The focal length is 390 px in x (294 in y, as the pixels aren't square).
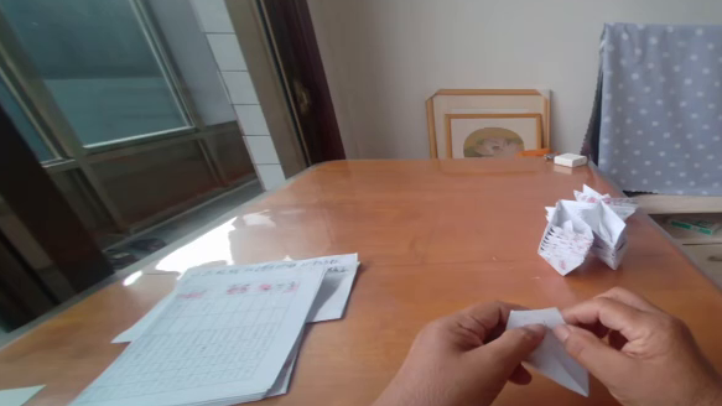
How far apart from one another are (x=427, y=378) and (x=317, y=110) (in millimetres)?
1410

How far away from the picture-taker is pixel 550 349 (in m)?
0.269

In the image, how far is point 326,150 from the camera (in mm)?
1621

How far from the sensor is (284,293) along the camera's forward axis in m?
0.556

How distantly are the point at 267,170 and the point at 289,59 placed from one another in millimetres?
578

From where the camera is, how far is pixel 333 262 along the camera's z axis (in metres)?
0.621

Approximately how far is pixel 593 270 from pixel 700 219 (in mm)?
1306

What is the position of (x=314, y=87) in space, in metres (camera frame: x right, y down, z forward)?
(-0.128, -0.509, 1.494)

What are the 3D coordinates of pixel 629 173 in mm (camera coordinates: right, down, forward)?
(977, -151, 1258)

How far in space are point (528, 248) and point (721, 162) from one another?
1276mm

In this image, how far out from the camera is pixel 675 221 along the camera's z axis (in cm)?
132.3

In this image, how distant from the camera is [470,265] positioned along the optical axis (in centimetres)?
55.6

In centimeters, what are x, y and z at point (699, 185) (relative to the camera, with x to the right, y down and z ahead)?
(129.2, -9.3, 120.7)

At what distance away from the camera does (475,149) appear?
5.174ft

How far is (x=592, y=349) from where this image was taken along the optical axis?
8.97 inches

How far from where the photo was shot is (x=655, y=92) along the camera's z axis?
1101mm
